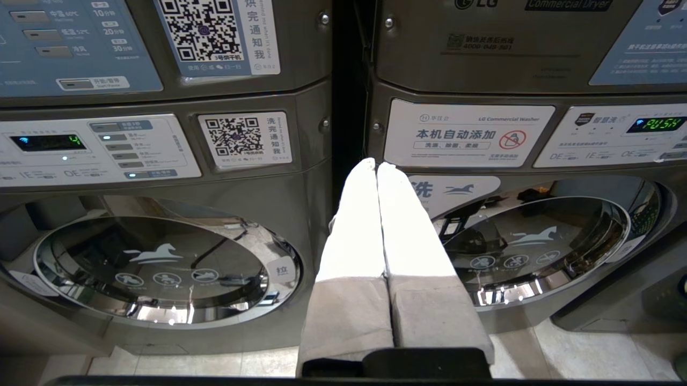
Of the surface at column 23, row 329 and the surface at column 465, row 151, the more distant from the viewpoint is the surface at column 23, row 329.
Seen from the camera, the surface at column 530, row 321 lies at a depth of 1.135 m.
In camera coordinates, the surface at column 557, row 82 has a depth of 0.379 m.
